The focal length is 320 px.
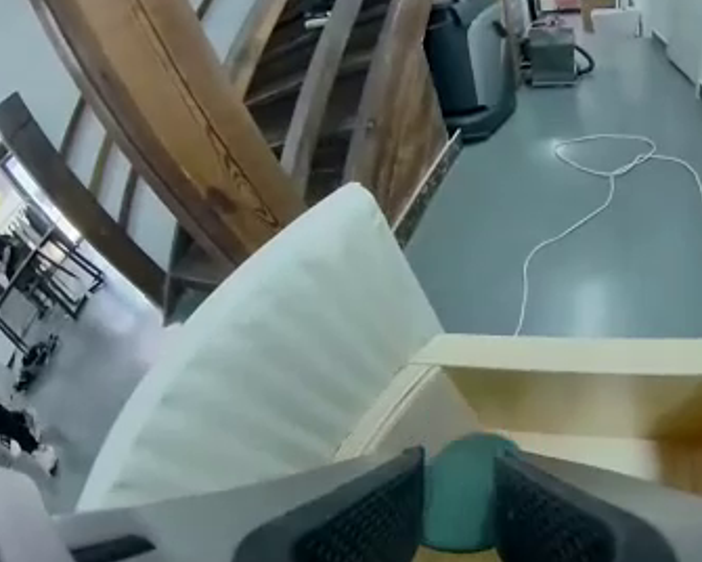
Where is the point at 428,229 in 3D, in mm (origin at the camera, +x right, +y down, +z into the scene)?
(289, -201, 1191)

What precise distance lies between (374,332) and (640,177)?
1.352 meters

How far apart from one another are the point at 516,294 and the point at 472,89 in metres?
1.104

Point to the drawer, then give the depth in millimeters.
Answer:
[694,391], 74 millimeters

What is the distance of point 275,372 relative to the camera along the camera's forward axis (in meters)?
0.099

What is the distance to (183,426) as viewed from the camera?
8.5cm

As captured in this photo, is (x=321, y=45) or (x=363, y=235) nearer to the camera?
(x=363, y=235)

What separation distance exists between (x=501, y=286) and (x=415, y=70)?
35.92 inches

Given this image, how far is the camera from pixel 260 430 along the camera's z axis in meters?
0.097

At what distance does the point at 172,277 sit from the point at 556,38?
2.581 m

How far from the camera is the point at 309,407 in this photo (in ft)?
0.349

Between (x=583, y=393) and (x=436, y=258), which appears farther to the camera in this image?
(x=436, y=258)

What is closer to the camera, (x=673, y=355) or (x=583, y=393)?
(x=673, y=355)

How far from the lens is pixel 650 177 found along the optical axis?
0.815 meters

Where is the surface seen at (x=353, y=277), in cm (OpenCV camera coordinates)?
(0.1, -0.1, 10.6)

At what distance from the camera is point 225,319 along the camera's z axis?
9.2 cm

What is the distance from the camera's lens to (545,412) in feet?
0.441

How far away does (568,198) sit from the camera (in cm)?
94.9
